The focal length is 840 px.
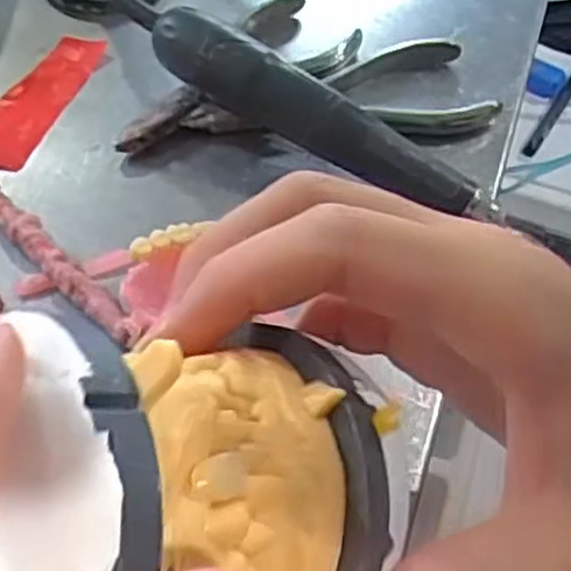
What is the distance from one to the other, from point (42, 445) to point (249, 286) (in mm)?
53

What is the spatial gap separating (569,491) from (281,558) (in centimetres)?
6.2

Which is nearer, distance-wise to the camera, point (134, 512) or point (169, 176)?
point (134, 512)

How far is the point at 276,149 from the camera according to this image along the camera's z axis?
333 mm

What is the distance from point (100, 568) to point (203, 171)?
221 millimetres

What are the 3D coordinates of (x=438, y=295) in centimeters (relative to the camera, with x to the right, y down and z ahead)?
(2.9, 0.2, 16.2)

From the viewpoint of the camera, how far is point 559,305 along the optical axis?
162mm

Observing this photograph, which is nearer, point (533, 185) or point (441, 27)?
point (441, 27)

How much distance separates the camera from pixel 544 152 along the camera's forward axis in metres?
0.55

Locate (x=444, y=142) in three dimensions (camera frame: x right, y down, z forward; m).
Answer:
(0.066, -0.059, 0.345)

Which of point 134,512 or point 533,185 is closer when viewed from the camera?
point 134,512

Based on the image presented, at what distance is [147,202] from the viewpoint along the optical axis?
0.31m

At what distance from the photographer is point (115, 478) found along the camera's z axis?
118 millimetres

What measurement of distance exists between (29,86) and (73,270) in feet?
0.36

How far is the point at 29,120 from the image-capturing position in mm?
328

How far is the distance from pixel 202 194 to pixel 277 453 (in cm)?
18.0

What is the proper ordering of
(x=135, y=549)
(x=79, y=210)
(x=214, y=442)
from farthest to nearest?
1. (x=79, y=210)
2. (x=214, y=442)
3. (x=135, y=549)

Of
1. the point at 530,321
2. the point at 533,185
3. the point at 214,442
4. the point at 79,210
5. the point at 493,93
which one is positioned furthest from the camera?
the point at 533,185

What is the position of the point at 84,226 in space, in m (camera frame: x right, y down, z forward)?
(-0.071, -0.021, 0.299)

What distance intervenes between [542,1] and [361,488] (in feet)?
1.14

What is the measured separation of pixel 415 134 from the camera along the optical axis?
0.34 m

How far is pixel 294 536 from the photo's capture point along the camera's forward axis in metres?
0.15

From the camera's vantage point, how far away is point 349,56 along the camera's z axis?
0.38 meters
